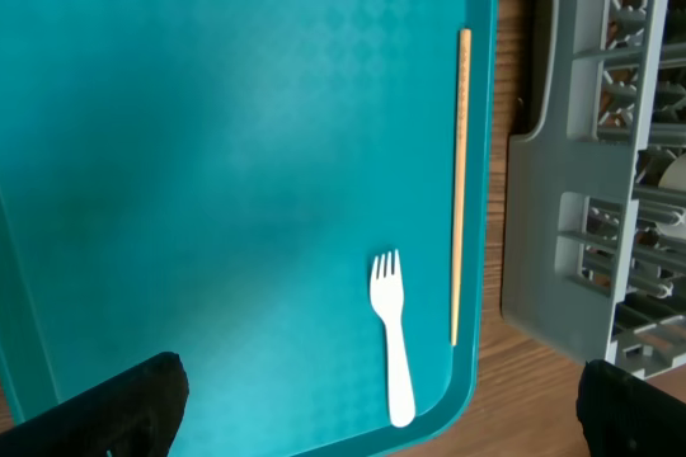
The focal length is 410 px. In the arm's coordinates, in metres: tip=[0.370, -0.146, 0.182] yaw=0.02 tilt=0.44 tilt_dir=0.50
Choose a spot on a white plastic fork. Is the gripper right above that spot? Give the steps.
White plastic fork: pixel (386, 272)
Going straight down, the gripper lands at: (270, 212)
Error right in the picture ≈ 0.079 m
Error up in the picture ≈ -0.050 m
Picture right, in the arm's axes = (cos(yaw), sin(yaw)) = (cos(0.02), sin(0.02)) = (1.000, 0.020)
Picture up, in the arm's axes = (-sin(yaw), cos(yaw)) = (-0.020, 1.000)
Move = error right × picture right + error up × picture up = 0.079 × (1.000, 0.020) + (-0.050) × (-0.020, 1.000) = (0.080, -0.048) m
New position = tip + move = (0.370, -0.146) + (0.080, -0.048) = (0.450, -0.194) m
Distance to move = √(0.080² + (-0.048)²) = 0.093 m
Lined up (within 0.02 m)? 0.093 ≥ 0.02, so no
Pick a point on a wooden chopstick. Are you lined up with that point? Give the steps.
Wooden chopstick: pixel (465, 38)
Going straight down, the gripper lands at: (270, 212)
Error right in the picture ≈ 0.133 m
Error up in the picture ≈ 0.110 m
Picture right, in the arm's axes = (cos(yaw), sin(yaw)) = (cos(0.02), sin(0.02)) = (1.000, 0.020)
Picture up, in the arm's axes = (-sin(yaw), cos(yaw)) = (-0.020, 1.000)
Move = error right × picture right + error up × picture up = 0.133 × (1.000, 0.020) + 0.110 × (-0.020, 1.000) = (0.131, 0.113) m
New position = tip + move = (0.370, -0.146) + (0.131, 0.113) = (0.501, -0.033) m
Distance to move = √(0.131² + 0.113²) = 0.173 m
Lined up (within 0.02 m)? 0.173 ≥ 0.02, so no
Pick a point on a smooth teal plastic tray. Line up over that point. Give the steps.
Smooth teal plastic tray: pixel (217, 132)
Going straight down, the gripper lands at: (270, 212)
Error right in the picture ≈ -0.027 m
Error up in the picture ≈ 0.050 m
Picture right, in the arm's axes = (cos(yaw), sin(yaw)) = (cos(0.02), sin(0.02)) = (1.000, 0.020)
Picture up, in the arm's axes = (-sin(yaw), cos(yaw)) = (-0.020, 1.000)
Move = error right × picture right + error up × picture up = -0.027 × (1.000, 0.020) + 0.050 × (-0.020, 1.000) = (-0.028, 0.049) m
New position = tip + move = (0.370, -0.146) + (-0.028, 0.049) = (0.342, -0.097) m
Distance to move = √((-0.028)² + 0.049²) = 0.056 m
Lined up already (within 0.02 m)? 0.056 ≥ 0.02, so no
